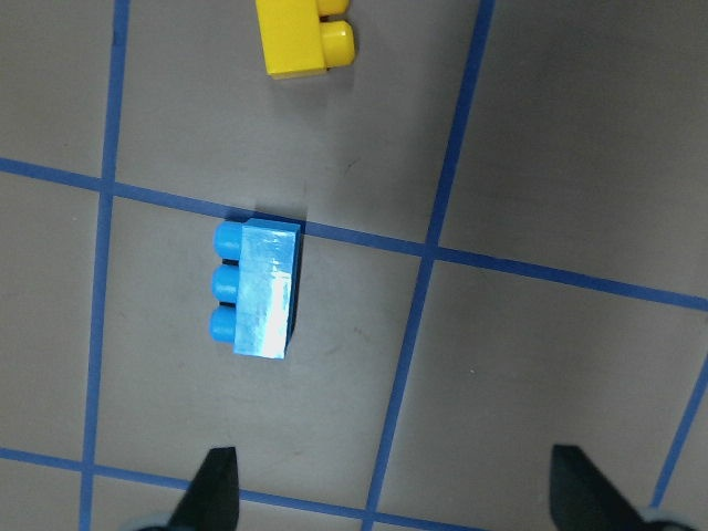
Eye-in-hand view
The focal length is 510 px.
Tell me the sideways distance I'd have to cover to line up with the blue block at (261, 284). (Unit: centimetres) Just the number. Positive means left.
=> 7.9
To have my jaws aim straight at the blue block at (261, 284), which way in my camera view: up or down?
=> up
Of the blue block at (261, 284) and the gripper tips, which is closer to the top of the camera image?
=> the blue block at (261, 284)
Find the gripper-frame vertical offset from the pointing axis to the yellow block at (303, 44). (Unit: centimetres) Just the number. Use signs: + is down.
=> -17.6
